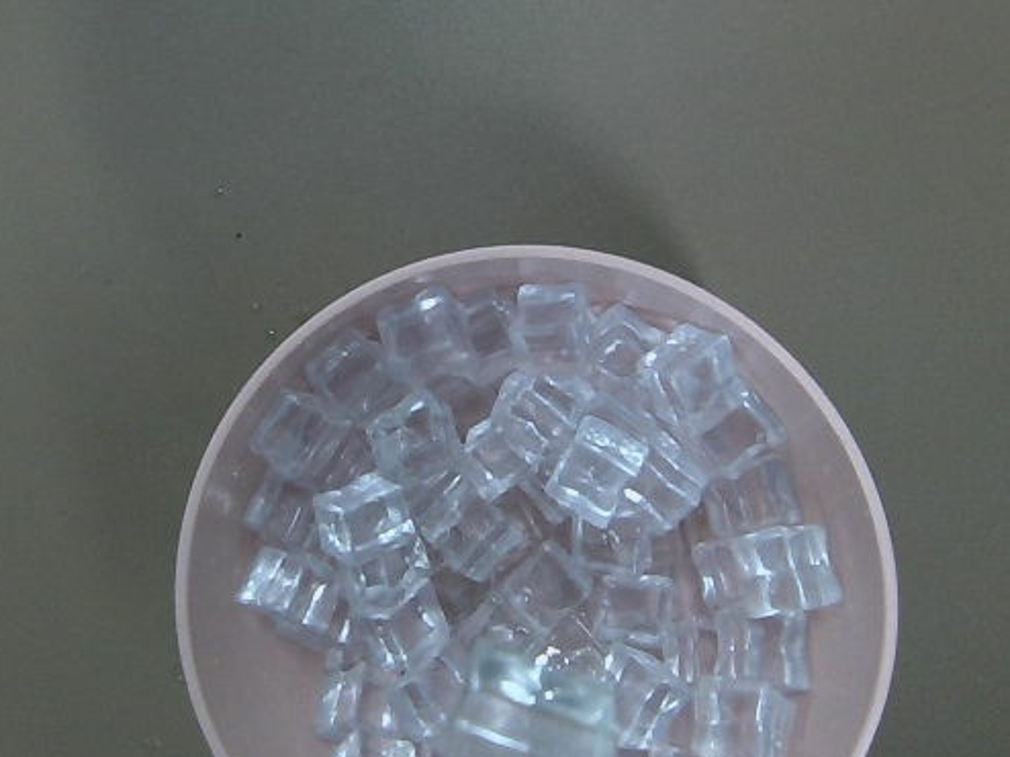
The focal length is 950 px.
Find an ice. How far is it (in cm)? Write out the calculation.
Position in the image: (360, 516)
Edges: (319, 537), (404, 500)
Apparent size = sqrt((404 - 319)^2 + (537 - 500)^2) = 93 px
Real size: about 2.9 cm
Distance = focal length * real size / apparent size = 950 * 2.9 / 93 = 29.6 cm
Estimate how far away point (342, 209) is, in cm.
36.1
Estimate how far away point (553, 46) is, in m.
0.35
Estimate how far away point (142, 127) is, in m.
0.37
